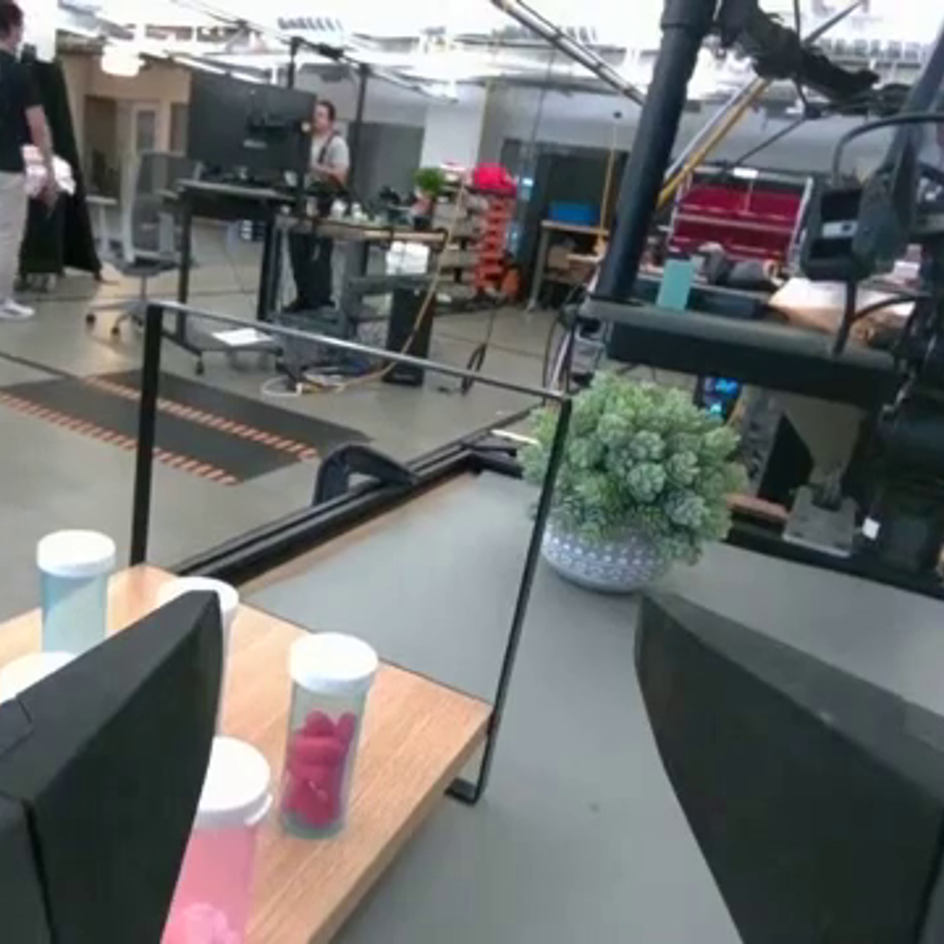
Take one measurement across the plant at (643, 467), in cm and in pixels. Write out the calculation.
True span ≈ 12.5 cm
Edges: (565, 447), (735, 491)
Apparent span = sqrt((735 - 565)^2 + (491 - 447)^2) = 176 px
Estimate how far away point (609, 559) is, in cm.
55.1
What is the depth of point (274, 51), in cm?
408.2
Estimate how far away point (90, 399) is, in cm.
290.2
